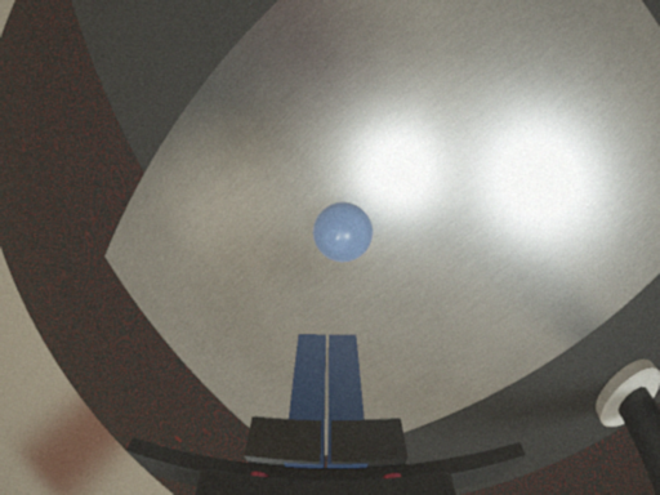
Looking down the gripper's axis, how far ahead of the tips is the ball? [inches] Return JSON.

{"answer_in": 3.5}

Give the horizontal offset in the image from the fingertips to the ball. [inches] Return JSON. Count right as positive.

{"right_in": 0.4}

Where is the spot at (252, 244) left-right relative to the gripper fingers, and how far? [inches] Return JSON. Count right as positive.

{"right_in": -2.7}

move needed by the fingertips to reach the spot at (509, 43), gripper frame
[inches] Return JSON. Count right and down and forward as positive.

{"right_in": 5.2, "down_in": -6.2, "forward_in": 4.7}

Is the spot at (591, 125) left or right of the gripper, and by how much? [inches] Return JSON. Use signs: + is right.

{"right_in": 7.9}

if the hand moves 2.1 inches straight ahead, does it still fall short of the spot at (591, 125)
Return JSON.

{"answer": true}

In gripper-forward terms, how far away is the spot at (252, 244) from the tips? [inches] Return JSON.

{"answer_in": 5.9}

